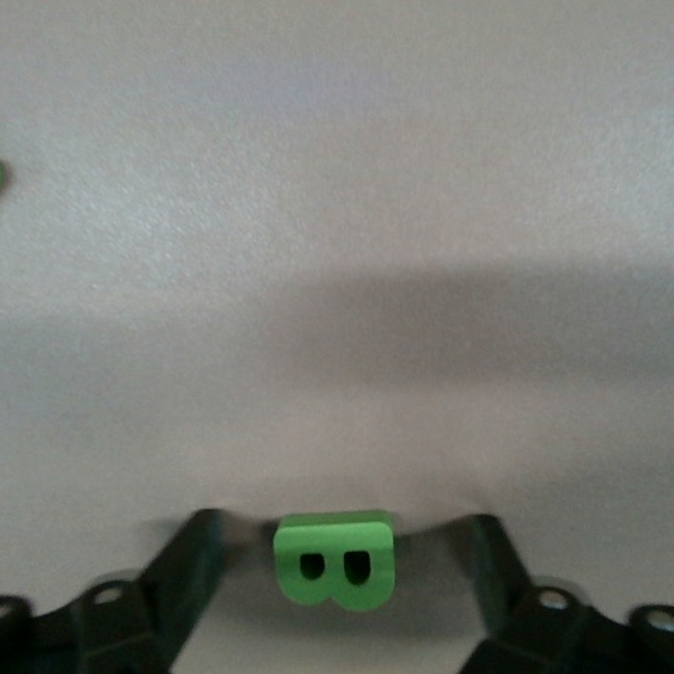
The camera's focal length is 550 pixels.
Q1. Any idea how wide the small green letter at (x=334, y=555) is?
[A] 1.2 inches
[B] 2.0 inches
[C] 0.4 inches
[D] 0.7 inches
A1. A

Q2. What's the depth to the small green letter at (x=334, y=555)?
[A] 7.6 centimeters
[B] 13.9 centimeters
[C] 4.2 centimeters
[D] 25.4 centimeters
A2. B

